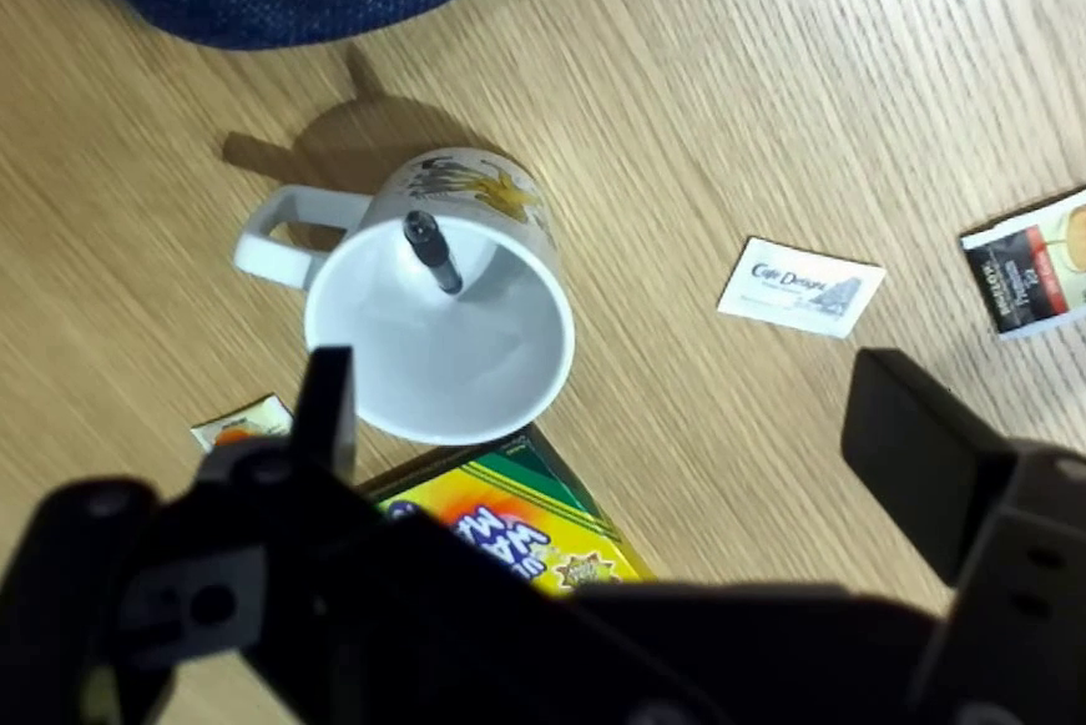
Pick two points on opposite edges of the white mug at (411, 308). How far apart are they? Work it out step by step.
Real size ~ 9.4 cm
Endpoints: (304, 335), (562, 271)
Apparent size = sqrt((562 - 304)**2 + (335 - 271)**2) = 266 px
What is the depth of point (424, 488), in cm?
45.6
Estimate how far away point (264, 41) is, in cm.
31.2
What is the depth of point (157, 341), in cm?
45.4
